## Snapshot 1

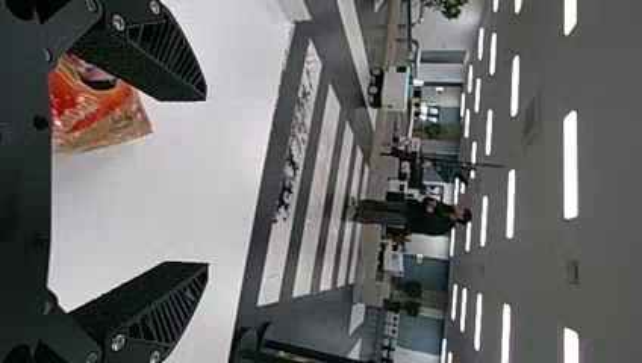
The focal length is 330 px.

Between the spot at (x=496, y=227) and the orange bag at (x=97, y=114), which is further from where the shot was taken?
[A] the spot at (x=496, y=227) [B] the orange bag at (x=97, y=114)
[A]
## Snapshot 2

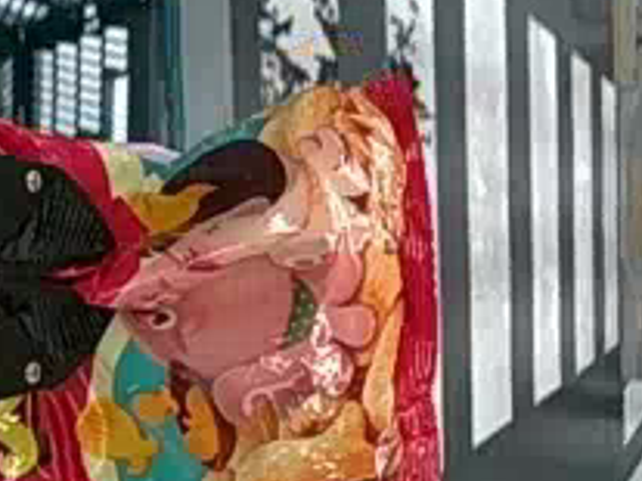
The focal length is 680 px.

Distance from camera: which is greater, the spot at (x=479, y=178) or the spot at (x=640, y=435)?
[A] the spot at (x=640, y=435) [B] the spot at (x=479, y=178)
[A]
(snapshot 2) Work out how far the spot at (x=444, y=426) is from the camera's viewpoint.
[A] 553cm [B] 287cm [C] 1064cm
[B]
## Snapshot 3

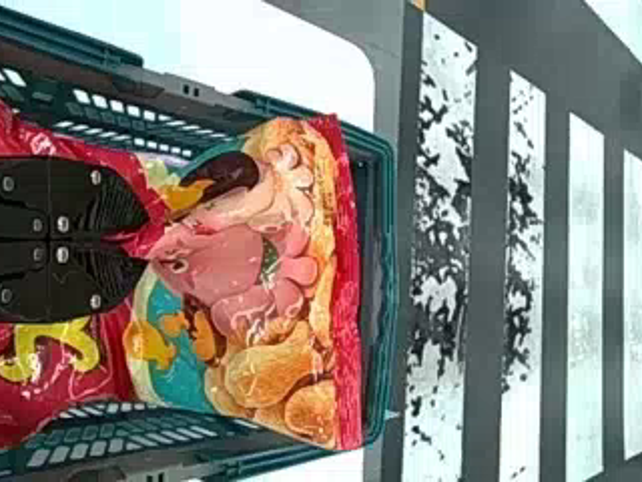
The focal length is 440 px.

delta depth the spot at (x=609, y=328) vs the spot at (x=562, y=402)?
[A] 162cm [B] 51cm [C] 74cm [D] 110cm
[B]
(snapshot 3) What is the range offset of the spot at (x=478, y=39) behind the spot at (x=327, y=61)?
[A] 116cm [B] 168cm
[B]
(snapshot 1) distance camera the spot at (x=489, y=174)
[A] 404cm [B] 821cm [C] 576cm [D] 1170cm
[B]
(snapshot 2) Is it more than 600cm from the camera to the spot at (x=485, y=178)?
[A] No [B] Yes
[A]
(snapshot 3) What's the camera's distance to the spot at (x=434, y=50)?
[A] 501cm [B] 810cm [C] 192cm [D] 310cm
[C]
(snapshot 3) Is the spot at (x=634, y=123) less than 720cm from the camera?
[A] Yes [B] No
[A]
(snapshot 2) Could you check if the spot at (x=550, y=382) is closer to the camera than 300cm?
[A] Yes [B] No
[B]
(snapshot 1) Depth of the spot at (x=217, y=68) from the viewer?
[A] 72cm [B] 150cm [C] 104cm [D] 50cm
[D]
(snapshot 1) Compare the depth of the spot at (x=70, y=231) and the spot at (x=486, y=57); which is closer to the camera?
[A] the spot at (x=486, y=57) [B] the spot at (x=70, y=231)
[B]
